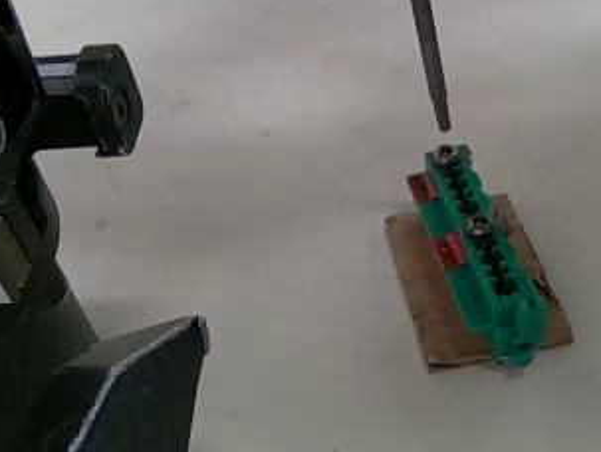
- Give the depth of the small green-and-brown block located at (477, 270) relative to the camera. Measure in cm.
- I'd estimate 14.0 cm.
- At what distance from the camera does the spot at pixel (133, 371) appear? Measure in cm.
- Maybe 7.9 cm.
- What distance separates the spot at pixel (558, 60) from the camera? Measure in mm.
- 204 mm or so.
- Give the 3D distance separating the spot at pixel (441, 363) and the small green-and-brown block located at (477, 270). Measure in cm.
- Roughly 1.8 cm in a straight line.
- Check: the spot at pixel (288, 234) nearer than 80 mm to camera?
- no
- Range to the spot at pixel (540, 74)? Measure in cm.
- The depth is 20.1 cm.
